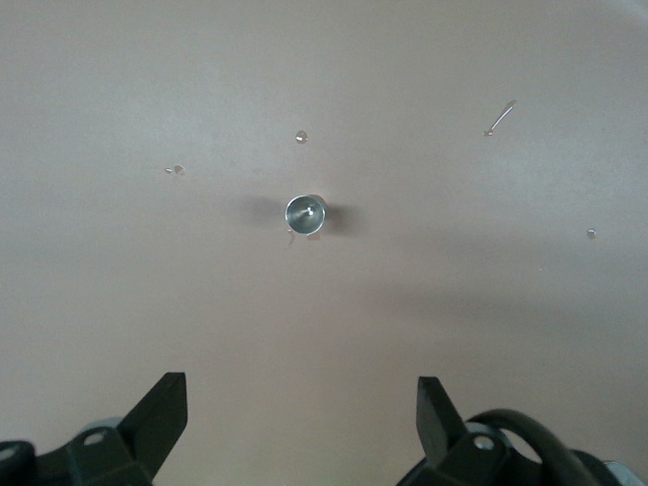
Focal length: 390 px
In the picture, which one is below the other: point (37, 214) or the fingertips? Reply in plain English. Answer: In the picture, the fingertips are below point (37, 214).
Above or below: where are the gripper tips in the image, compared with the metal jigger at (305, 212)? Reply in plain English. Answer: In the image, the gripper tips are below the metal jigger at (305, 212).
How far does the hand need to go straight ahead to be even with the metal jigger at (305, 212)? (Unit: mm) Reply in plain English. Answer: Around 432 millimeters forward.
